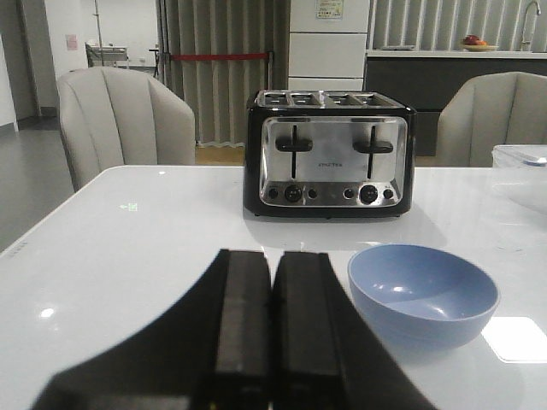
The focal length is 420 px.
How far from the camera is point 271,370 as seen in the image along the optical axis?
0.07 m

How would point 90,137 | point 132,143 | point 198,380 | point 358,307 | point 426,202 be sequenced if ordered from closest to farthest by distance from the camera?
point 198,380 < point 358,307 < point 426,202 < point 90,137 < point 132,143

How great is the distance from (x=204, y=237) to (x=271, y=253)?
4.16 inches

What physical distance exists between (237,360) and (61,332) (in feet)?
1.30

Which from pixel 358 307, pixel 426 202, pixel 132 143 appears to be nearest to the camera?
pixel 358 307

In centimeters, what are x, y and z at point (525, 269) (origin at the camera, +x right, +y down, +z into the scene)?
(31.1, 10.4, 52.4)

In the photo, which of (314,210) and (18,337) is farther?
(314,210)

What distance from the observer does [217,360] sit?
0.07 meters

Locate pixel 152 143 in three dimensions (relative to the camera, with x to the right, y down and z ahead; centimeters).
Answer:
(-45.8, -16.2, 158.1)

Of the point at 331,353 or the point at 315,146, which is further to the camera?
the point at 315,146

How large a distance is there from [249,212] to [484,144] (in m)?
1.35

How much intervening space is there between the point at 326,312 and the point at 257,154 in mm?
544

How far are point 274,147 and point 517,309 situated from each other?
1.190 ft

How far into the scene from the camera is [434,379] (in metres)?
0.35

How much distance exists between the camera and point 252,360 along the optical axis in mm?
74

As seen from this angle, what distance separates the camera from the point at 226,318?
0.277ft

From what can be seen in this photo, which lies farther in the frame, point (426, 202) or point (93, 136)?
point (93, 136)

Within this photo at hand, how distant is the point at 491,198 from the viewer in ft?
2.50

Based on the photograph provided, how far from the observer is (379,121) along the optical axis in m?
0.61

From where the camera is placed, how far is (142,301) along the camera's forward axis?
0.45 metres

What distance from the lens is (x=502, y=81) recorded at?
1647 millimetres

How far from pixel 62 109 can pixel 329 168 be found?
1062mm

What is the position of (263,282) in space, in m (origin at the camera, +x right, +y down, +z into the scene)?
(-0.002, 0.023, 0.099)
